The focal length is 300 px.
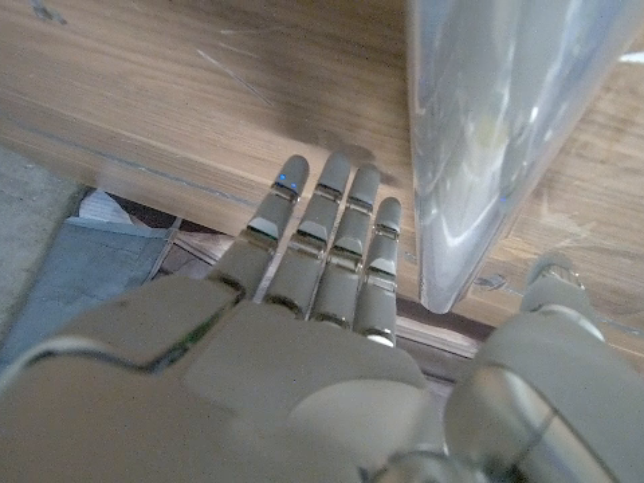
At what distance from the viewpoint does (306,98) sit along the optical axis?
0.150 m

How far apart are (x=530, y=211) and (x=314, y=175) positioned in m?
0.143

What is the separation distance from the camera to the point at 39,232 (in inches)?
27.50

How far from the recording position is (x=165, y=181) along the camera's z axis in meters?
0.414

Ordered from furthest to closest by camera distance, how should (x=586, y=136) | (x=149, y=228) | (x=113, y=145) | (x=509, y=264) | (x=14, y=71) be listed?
1. (x=149, y=228)
2. (x=113, y=145)
3. (x=14, y=71)
4. (x=509, y=264)
5. (x=586, y=136)

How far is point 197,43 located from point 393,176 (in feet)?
0.375

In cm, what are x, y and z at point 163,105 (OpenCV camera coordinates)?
(-10.3, -8.3, 22.0)

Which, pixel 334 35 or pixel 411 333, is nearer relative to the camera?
pixel 334 35

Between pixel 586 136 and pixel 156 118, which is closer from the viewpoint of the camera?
pixel 586 136

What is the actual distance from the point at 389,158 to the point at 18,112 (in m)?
0.418

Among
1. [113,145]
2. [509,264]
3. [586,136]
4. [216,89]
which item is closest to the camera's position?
[586,136]

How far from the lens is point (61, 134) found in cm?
39.2

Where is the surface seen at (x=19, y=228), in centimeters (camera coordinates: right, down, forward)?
(-56.5, -2.0, 66.4)

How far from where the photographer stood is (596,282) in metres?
0.202

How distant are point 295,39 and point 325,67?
1.4 cm

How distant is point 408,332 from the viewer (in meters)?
0.541

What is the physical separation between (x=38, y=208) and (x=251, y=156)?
67.1 cm

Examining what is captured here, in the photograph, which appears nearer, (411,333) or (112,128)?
(112,128)

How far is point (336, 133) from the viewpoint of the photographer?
166 millimetres

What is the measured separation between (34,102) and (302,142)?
0.937 ft

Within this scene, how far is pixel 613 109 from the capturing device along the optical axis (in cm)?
8.7

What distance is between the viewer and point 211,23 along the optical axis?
132 mm

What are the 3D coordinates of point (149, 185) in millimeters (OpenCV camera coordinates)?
(-240, -72, 471)
